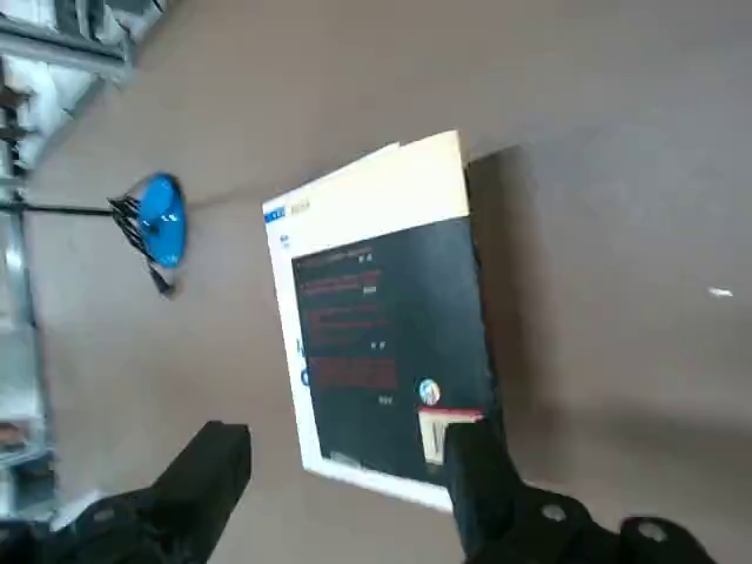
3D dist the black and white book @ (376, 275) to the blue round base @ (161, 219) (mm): 475
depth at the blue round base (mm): 653
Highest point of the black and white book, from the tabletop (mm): 53
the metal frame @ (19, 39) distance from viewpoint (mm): 708
